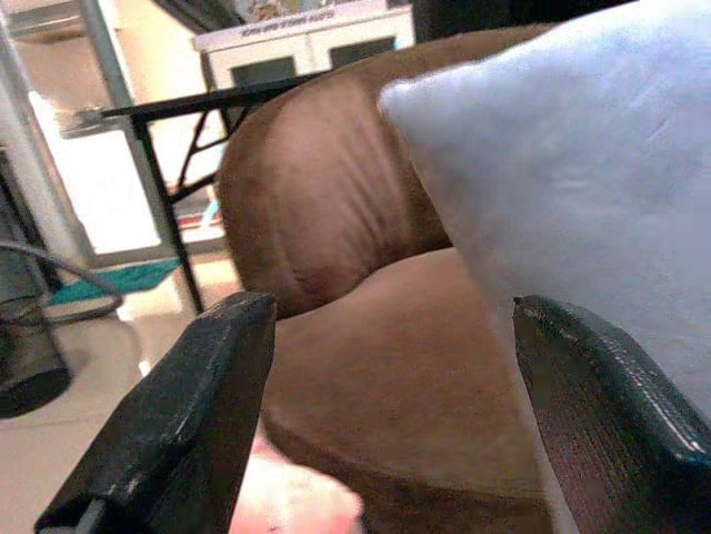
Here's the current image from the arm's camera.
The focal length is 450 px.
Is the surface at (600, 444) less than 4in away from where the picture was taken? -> yes
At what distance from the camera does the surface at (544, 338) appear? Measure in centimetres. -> 9.0cm
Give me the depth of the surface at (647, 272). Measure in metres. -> 0.197m
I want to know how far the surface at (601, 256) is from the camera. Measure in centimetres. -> 20.4cm
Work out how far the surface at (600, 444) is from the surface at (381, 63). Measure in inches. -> 32.7in
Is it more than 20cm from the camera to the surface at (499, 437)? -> yes
